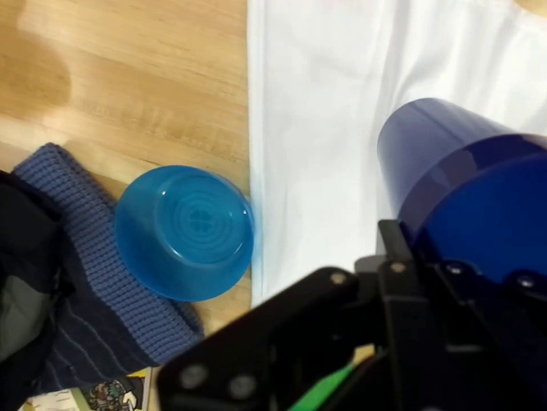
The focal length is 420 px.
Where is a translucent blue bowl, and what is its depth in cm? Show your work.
Pixel: (183, 210)
Edges: (115, 233), (253, 233)
Span in the image = 253 − 115 = 138 px
Actual span ≈ 11.6 cm
Depth = focal length × actual span ÷ span in the image = 420 × 11.6 ÷ 138 = 35.3 cm
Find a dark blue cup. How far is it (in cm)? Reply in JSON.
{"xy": [509, 204], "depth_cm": 19.3}
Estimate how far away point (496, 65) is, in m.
0.341
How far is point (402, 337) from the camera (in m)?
0.089
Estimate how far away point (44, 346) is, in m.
0.389
